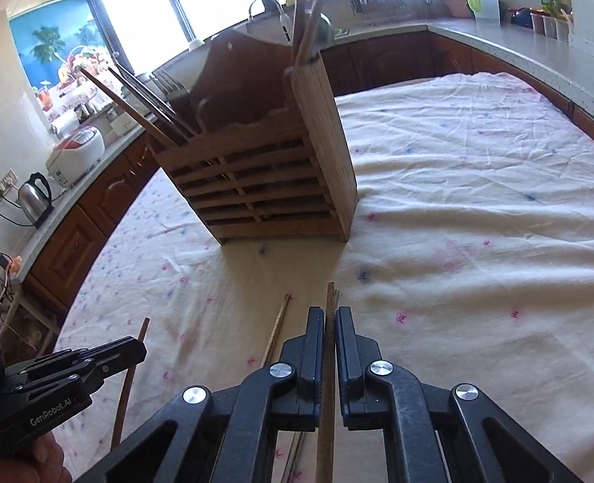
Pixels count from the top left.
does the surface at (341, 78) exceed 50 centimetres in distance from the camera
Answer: Yes.
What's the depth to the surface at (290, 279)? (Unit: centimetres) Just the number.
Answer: 22.0
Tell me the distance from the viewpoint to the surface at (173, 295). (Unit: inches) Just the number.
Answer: 10.2
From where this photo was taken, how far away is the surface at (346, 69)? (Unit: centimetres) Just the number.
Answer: 104.9
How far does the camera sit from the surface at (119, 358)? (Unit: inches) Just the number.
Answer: 6.2
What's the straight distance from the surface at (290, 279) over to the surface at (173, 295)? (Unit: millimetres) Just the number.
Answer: 129
